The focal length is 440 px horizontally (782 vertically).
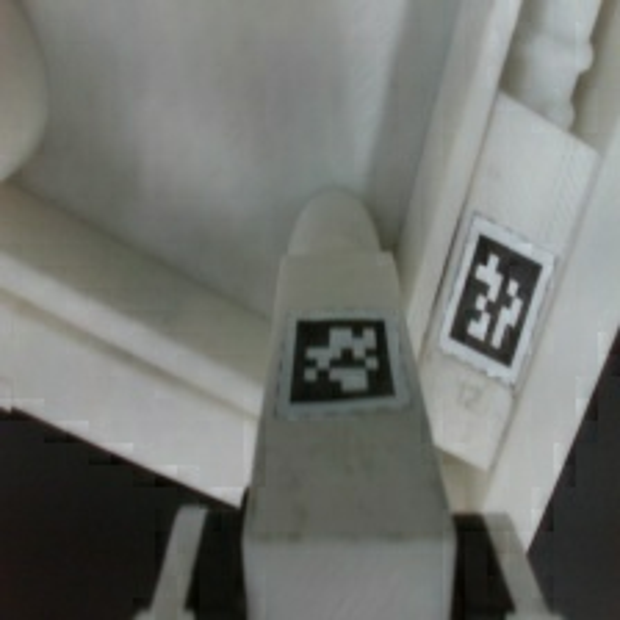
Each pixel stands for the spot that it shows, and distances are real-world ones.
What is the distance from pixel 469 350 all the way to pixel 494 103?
4.1cm

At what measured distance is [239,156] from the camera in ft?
0.476

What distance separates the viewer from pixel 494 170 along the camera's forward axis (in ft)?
0.388

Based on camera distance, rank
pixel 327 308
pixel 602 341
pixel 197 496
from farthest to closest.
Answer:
pixel 197 496 > pixel 602 341 > pixel 327 308

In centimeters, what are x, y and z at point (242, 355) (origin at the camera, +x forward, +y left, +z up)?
(14.4, 2.4, -0.9)

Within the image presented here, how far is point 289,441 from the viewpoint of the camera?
0.237ft

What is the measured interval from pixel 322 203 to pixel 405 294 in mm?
32

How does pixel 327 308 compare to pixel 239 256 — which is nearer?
pixel 327 308

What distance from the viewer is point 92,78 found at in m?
0.140

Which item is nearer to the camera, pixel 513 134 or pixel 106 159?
pixel 513 134

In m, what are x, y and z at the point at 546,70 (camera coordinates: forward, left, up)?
(0.117, -0.062, 0.035)

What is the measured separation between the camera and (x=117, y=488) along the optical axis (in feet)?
0.600

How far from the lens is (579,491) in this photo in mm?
180

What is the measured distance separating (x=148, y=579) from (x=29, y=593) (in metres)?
0.057

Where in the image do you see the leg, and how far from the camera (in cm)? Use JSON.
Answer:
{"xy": [344, 388], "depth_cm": 8.1}

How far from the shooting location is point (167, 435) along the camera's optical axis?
5.62 inches

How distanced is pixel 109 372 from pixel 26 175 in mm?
50

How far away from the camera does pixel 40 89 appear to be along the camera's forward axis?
0.451 ft
